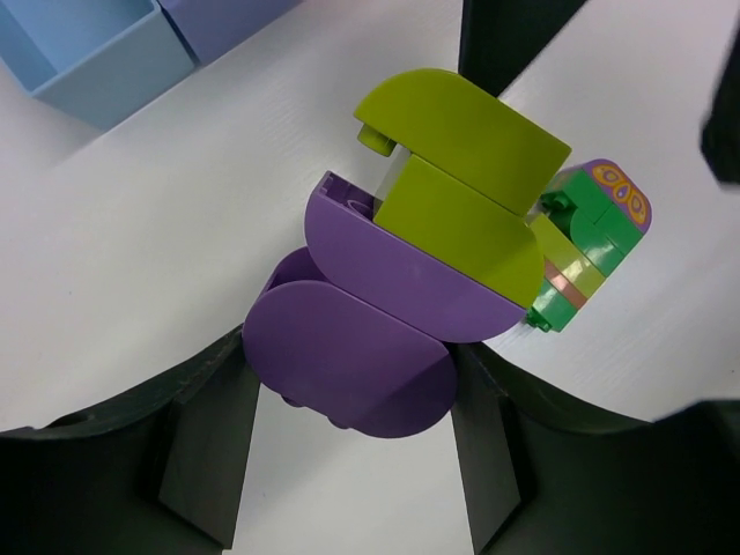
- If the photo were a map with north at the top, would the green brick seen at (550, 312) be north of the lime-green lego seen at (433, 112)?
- No
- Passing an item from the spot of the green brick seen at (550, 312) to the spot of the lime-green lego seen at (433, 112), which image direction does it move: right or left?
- Left
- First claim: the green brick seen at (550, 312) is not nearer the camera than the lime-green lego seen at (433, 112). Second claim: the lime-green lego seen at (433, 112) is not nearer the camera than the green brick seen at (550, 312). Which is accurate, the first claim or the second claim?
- The first claim
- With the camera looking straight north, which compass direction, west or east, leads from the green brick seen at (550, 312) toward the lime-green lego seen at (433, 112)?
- West
